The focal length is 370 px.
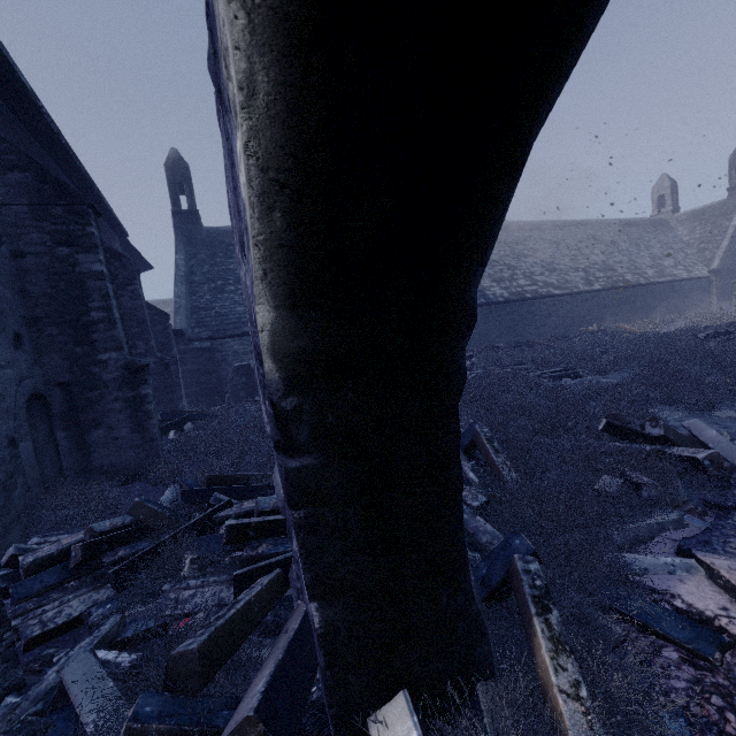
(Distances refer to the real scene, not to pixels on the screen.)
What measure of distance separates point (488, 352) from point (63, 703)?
16996 mm

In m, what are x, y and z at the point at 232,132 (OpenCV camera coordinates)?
(-0.56, -0.97, 1.52)

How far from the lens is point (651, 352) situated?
39.1 feet

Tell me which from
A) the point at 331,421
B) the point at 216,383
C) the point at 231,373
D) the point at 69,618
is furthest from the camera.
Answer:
the point at 216,383

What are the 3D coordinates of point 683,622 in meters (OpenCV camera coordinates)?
(1.97, 1.59, 2.29)

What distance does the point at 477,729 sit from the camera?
1.61 metres

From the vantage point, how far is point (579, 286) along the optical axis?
2261 centimetres

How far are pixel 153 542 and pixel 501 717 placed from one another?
3.52 meters

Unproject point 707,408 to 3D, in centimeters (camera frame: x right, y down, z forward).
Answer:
(579, 70, 627)

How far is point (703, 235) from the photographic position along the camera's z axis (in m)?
30.3

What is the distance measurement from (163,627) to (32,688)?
0.78m

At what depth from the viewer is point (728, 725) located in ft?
5.82

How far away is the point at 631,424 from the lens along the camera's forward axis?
568 centimetres

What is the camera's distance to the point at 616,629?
7.48 ft

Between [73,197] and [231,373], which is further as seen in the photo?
[231,373]

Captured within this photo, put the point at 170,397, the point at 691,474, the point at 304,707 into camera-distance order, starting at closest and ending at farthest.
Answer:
the point at 304,707
the point at 691,474
the point at 170,397

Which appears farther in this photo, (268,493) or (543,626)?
(268,493)

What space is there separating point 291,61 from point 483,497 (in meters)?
3.75

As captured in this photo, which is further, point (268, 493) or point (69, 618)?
point (268, 493)

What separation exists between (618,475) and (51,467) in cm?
803

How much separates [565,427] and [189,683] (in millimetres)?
5524

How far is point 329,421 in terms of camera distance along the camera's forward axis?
153cm

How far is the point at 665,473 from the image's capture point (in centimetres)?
377
